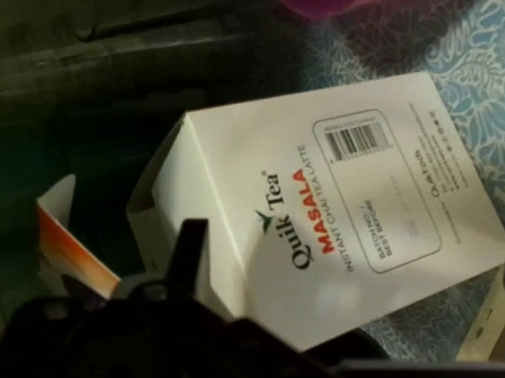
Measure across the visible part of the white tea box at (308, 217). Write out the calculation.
Actual span ≈ 9.5 cm
Edges: (258, 100), (355, 328)
Span in pixels = √((355 − 258)² + (328 − 100)²) = 248 px
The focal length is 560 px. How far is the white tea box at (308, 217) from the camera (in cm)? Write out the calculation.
Distance from the camera = focal length × actual span / span in pixels = 560 × 9.5 / 248 = 21.5 cm
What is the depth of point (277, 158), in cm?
21.5
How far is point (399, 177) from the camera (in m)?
0.23
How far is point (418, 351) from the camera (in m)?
0.32
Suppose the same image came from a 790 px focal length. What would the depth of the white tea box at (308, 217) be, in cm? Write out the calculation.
Distance from the camera = focal length × actual span / span in pixels = 790 × 9.5 / 248 = 30.3 cm
